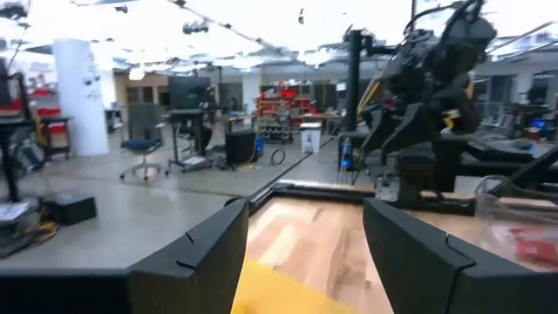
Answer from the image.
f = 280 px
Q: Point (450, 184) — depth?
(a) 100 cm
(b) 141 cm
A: a
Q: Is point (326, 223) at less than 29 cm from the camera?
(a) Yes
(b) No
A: b
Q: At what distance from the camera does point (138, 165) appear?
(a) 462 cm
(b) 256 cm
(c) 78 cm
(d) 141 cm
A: a
